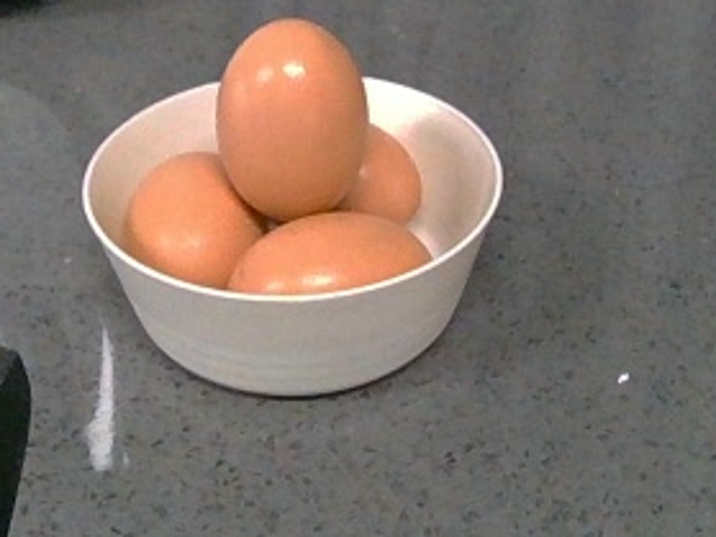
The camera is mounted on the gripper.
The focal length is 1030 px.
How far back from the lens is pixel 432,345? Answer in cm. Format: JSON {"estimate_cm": 30.5}
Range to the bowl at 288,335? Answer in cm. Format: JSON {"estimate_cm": 25.9}
